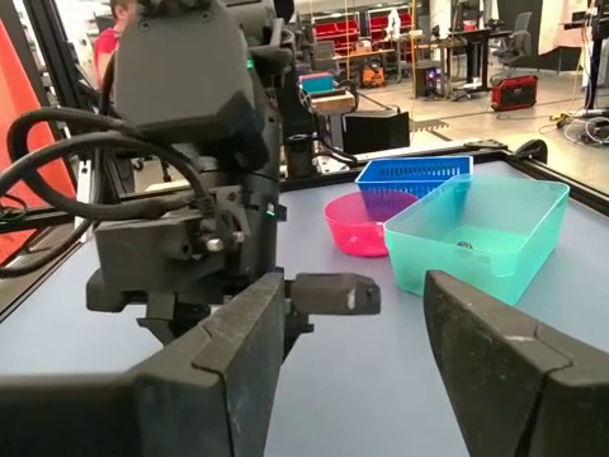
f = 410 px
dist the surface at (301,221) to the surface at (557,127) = 423.1 centimeters
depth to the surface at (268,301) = 8.7 centimeters
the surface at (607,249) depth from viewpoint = 41.8 centimeters
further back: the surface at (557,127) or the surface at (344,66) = the surface at (344,66)
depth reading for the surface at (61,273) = 57.2 centimeters
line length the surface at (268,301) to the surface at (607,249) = 46.1 centimeters
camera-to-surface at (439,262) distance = 35.3 centimeters
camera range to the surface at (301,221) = 60.8 centimeters
